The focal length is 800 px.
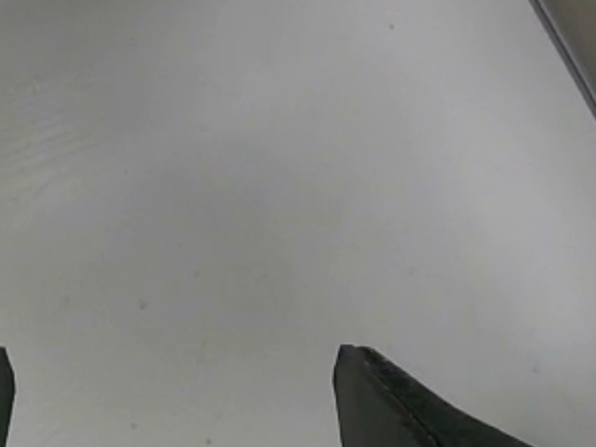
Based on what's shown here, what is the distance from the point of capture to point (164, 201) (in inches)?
14.12

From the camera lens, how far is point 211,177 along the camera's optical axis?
0.381 metres

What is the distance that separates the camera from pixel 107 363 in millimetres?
313

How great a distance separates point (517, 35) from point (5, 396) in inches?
21.45

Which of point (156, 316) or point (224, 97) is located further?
point (224, 97)

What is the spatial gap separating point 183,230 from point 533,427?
0.246 meters

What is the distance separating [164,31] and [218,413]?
0.186 metres

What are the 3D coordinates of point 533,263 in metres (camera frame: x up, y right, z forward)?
(-0.026, 0.148, 0.528)

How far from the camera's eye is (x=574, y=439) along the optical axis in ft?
1.614

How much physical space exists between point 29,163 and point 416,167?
0.792 ft

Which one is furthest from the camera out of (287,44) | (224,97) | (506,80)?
(506,80)

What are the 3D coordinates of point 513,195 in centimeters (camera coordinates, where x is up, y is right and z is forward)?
(1.7, 13.7, 53.9)

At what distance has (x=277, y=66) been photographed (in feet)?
1.433

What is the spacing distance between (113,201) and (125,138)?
0.107 ft

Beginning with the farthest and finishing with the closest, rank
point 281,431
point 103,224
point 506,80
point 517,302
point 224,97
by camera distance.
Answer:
1. point 506,80
2. point 517,302
3. point 224,97
4. point 281,431
5. point 103,224

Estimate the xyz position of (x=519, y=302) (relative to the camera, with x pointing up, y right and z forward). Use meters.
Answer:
(-0.049, 0.133, 0.505)

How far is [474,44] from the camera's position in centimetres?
57.2

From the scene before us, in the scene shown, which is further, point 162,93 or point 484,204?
point 484,204

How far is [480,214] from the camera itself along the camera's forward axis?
0.509m

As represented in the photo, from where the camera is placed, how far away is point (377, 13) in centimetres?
51.2

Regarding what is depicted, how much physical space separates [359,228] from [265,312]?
0.086 meters

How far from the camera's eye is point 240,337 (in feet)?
1.179

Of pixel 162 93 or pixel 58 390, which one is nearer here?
pixel 58 390
